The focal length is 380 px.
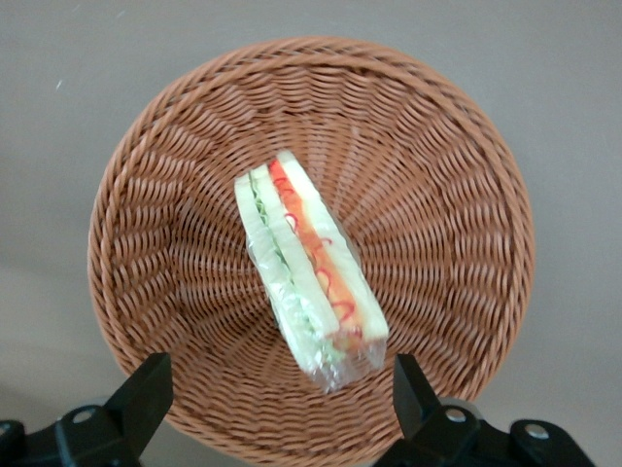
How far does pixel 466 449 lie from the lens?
9.3 cm

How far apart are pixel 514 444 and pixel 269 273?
5.16 inches

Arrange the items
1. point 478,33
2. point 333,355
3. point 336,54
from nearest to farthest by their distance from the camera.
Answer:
point 333,355
point 336,54
point 478,33

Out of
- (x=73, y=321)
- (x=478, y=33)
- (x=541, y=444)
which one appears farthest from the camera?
(x=73, y=321)

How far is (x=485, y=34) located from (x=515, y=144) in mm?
83

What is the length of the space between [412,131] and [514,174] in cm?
7.2

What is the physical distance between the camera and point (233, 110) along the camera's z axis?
252 mm

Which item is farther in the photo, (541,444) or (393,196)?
(393,196)

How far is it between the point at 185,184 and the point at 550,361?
13.10 inches

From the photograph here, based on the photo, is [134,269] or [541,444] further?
[134,269]

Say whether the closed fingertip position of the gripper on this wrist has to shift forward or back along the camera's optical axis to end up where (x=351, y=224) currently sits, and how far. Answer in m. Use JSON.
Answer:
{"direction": "forward", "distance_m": 0.122}

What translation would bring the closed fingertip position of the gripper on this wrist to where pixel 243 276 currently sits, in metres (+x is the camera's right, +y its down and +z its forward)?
(-0.041, -0.023, 0.123)

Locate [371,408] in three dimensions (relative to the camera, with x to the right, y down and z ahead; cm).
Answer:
(4.5, 13.1, 29.1)

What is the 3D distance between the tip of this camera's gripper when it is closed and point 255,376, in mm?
155

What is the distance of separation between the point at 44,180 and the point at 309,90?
21.5 cm

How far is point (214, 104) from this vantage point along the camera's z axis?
24.1 cm

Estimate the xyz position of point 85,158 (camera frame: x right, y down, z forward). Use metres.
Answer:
(-0.175, -0.061, 0.286)

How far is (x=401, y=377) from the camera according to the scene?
13.2 centimetres

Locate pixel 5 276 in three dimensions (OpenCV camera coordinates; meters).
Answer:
(-0.249, 0.031, 0.303)

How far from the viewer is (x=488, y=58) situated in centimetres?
27.5

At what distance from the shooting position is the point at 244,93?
0.798 ft

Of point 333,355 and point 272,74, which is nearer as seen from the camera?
point 333,355

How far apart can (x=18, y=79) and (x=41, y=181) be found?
0.074 meters

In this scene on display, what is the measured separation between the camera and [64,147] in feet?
0.934

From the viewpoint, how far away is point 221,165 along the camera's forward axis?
0.278 m

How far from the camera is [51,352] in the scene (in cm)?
31.5

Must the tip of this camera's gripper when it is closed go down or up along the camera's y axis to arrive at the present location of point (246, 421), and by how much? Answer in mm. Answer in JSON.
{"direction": "down", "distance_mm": 85}
